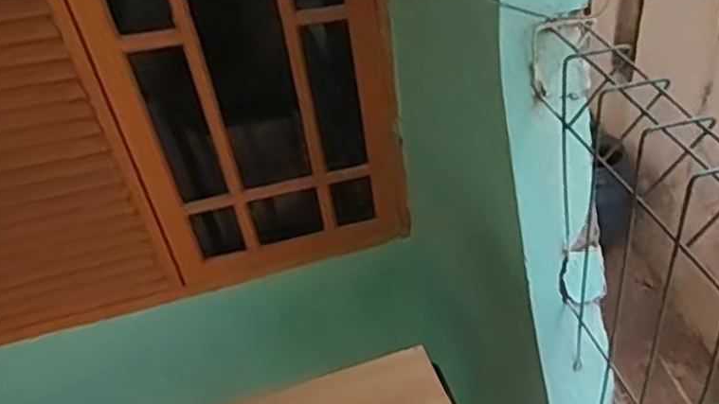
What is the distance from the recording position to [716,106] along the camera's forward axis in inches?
87.33

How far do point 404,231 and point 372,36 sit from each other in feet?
1.99

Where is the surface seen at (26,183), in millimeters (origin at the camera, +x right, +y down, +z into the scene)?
(-802, -31, 2014)

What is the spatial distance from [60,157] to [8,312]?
491 millimetres

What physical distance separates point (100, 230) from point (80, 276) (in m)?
0.16

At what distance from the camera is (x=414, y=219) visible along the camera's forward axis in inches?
85.92

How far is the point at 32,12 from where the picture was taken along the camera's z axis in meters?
1.76

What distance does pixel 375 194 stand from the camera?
2.08 m

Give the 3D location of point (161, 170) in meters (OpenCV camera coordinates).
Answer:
(-0.460, -0.065, 1.907)

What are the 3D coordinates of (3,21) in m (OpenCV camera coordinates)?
(-0.723, -0.370, 1.759)

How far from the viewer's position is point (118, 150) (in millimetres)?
1866

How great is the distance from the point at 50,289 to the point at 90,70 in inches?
29.20

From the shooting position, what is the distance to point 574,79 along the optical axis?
3.600ft

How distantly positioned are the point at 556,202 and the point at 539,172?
0.06m

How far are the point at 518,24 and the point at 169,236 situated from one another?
1.24 metres

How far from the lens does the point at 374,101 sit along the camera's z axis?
194.7cm

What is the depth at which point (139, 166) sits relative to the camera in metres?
1.88

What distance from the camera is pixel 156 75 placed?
8.898ft
